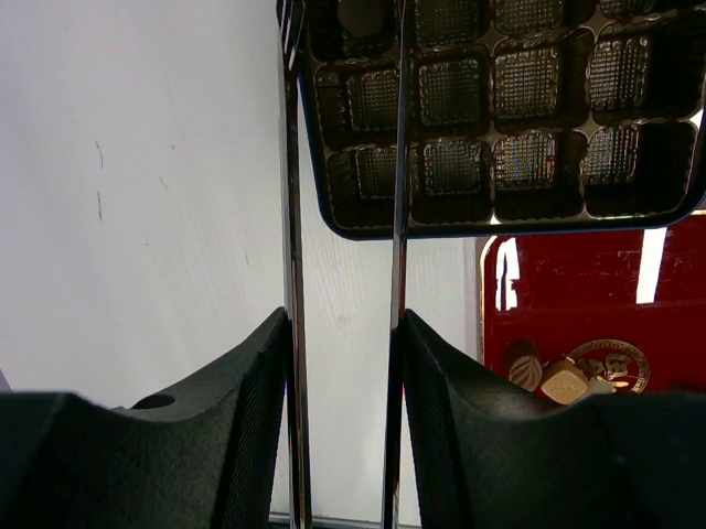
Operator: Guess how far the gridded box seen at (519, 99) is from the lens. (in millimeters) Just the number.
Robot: 239
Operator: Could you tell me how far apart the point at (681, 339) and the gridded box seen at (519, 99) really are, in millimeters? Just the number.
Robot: 184
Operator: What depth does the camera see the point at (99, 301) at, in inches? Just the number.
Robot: 14.8
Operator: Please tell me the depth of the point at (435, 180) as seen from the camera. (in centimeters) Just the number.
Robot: 26.6
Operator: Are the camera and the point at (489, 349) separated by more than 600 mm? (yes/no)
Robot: no
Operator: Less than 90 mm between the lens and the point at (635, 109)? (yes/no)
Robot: no
